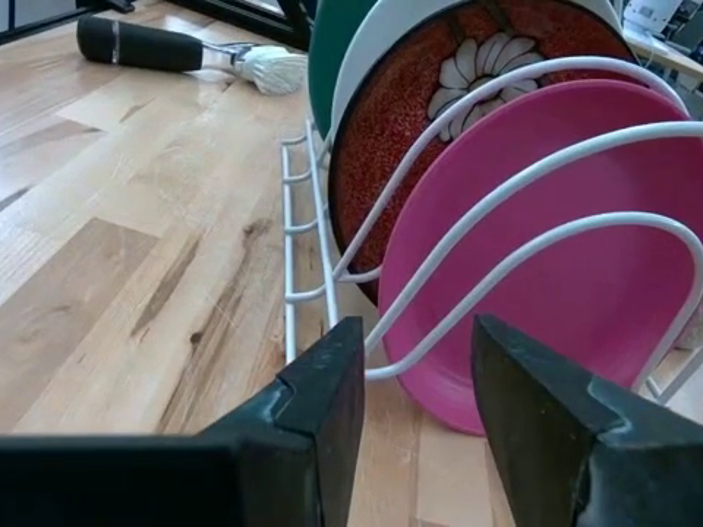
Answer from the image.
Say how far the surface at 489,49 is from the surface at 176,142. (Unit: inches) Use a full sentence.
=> Between the surface at 489,49 and the surface at 176,142, the distance is 10.8 in.
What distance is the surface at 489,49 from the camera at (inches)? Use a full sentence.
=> In this image, the depth of the surface at 489,49 is roughly 9.5 in.
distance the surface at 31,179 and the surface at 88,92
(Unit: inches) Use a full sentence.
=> The direct distance between the surface at 31,179 and the surface at 88,92 works out to 5.7 in.
